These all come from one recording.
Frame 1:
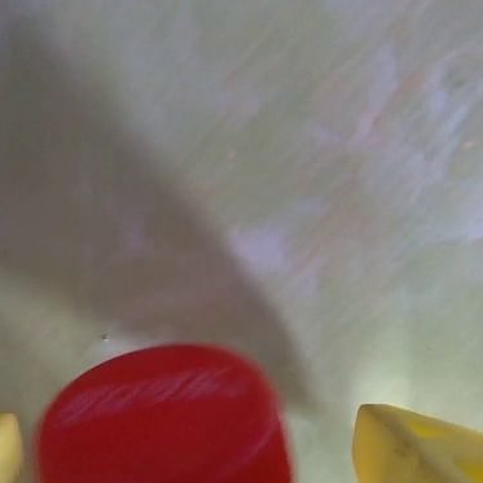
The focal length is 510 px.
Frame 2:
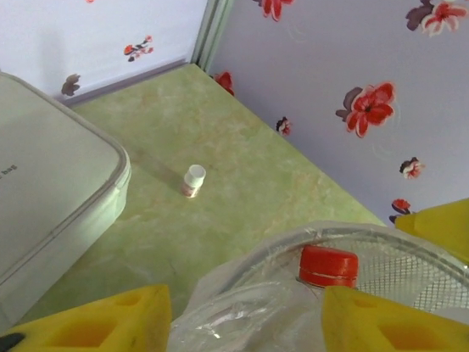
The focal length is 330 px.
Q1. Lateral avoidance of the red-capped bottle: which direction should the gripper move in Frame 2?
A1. left

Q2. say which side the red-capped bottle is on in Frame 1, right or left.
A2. left

